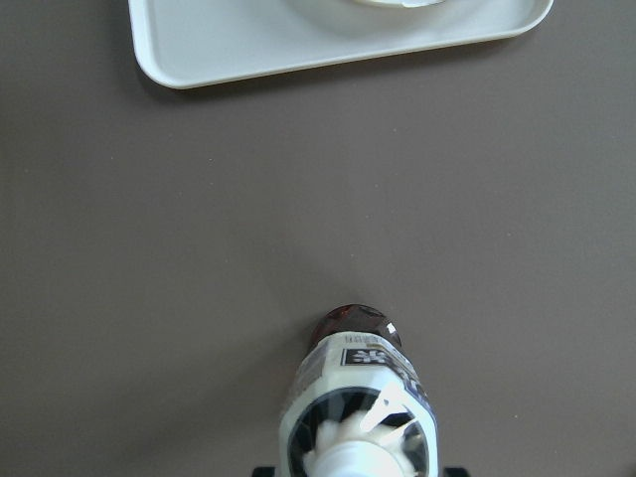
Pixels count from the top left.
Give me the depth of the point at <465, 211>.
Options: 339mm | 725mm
339mm
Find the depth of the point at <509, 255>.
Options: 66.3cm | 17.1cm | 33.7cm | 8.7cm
33.7cm
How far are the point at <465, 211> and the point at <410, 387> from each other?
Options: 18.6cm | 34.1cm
18.6cm
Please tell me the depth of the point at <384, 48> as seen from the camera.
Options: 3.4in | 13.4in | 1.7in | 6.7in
13.4in
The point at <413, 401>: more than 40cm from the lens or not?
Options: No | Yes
No
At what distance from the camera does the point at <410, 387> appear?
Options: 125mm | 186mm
186mm
